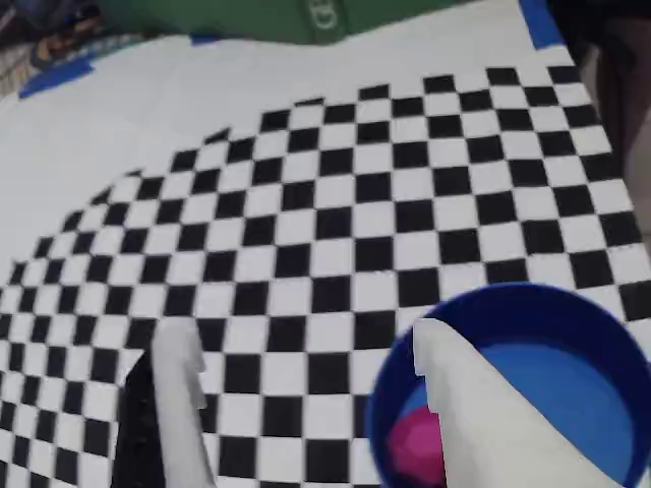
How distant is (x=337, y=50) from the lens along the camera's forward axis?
37.0cm

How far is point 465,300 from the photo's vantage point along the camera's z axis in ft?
0.649

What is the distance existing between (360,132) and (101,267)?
0.173 meters

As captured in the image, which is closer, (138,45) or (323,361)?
(323,361)

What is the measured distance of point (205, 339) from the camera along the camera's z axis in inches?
10.07

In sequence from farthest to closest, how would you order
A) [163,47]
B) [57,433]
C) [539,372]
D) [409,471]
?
[163,47]
[57,433]
[539,372]
[409,471]

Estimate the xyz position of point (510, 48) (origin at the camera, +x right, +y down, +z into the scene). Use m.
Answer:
(0.096, -0.127, 0.341)

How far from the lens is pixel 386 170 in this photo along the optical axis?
295mm

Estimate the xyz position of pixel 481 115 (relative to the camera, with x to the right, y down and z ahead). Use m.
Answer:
(0.066, -0.071, 0.307)

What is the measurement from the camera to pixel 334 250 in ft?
0.890

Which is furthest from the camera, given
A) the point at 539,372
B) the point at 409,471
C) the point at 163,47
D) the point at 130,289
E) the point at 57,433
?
the point at 163,47

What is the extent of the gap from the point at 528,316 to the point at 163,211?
0.702 ft

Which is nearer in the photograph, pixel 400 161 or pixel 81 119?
pixel 400 161

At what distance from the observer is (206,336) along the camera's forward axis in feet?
0.842

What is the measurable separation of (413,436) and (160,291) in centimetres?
16.2

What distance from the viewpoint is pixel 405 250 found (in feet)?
0.864

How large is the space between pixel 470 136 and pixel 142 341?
20.6cm

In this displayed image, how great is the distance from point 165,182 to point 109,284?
75 mm

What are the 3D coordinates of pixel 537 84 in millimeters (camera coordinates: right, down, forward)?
(105, -94, 315)

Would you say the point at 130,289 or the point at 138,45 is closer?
the point at 130,289

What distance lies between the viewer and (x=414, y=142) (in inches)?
11.91

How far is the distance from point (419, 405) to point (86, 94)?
0.387 metres

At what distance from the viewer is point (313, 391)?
231 mm
